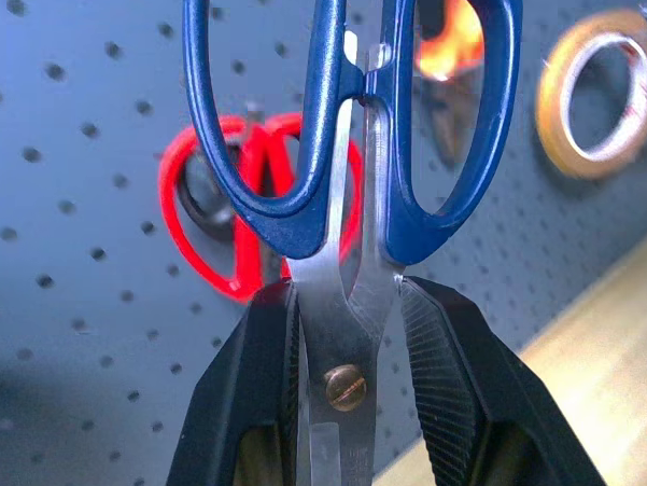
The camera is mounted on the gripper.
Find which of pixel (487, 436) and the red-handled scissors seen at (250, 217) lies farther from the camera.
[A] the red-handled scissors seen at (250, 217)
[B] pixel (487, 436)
A
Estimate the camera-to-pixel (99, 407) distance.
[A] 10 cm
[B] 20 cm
B
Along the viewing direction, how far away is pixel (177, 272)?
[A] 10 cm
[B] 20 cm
B
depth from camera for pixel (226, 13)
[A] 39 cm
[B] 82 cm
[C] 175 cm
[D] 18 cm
D
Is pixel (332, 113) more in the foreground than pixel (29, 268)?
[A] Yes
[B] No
A
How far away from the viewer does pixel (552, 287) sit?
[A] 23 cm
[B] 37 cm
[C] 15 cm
B
